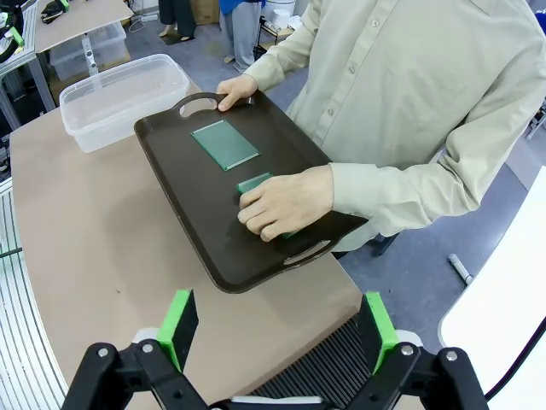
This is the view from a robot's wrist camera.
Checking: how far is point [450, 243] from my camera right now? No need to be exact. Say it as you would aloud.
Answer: One thousand seven hundred eighty-nine millimetres.
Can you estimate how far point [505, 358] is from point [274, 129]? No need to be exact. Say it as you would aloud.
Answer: Eight hundred eleven millimetres.
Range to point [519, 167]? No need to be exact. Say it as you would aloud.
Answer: Two thousand three hundred seventy-eight millimetres.
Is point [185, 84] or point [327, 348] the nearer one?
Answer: Point [327, 348].
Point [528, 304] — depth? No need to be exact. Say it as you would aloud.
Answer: Six hundred forty-one millimetres.
